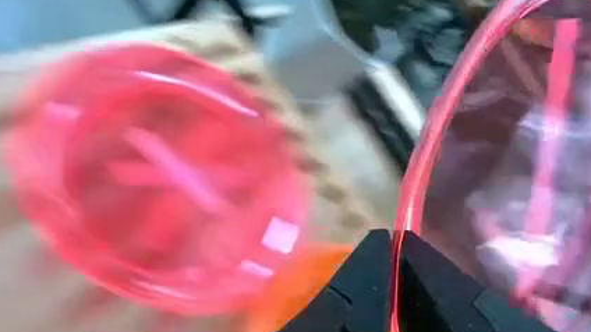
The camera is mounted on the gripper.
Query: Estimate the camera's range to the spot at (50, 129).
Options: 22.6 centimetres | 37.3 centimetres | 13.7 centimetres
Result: 22.6 centimetres
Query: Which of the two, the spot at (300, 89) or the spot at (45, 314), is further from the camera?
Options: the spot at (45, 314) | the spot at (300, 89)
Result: the spot at (300, 89)
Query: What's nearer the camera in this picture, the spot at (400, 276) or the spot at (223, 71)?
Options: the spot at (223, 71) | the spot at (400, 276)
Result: the spot at (400, 276)
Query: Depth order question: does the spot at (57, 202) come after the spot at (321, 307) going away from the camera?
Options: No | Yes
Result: Yes
